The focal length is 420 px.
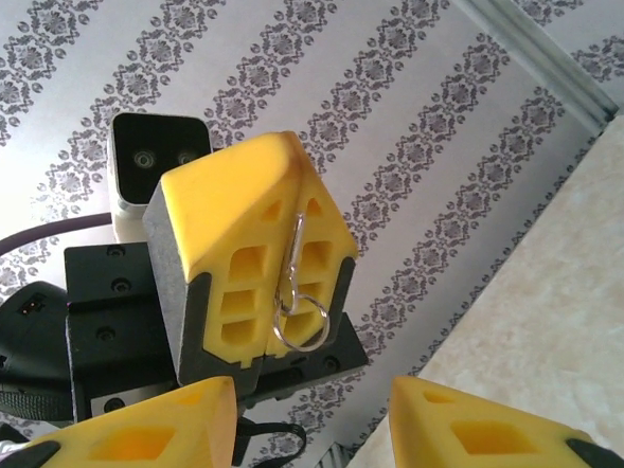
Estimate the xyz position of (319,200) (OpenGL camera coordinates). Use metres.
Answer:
(0.002, 0.008, -0.105)

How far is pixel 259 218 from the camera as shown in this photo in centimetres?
9.8

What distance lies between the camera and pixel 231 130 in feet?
2.110

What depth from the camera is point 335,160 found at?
67.1 cm

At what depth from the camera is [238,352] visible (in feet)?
0.388

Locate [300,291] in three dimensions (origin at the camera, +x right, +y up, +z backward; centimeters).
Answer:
(-0.3, -1.7, -12.0)

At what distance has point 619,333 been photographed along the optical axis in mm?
417

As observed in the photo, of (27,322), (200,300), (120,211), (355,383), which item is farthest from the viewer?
(355,383)

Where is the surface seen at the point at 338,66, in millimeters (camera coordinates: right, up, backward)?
(41, 261, -650)

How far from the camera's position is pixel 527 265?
601 millimetres

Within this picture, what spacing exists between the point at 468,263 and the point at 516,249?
94 millimetres

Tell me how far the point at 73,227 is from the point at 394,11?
601 mm

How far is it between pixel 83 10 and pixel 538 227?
0.743 metres

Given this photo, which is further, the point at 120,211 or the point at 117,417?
the point at 120,211

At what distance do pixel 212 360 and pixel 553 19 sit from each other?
0.723 metres

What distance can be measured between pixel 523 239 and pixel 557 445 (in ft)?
2.131

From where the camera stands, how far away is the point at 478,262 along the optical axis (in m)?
0.722

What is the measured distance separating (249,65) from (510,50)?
420mm

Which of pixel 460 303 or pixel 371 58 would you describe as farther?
pixel 460 303

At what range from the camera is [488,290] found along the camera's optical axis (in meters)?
0.639

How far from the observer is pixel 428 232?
0.706 metres

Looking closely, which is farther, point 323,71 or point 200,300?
point 323,71

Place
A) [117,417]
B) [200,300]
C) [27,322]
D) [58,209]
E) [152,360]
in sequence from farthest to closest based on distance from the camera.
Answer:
[58,209], [27,322], [152,360], [200,300], [117,417]
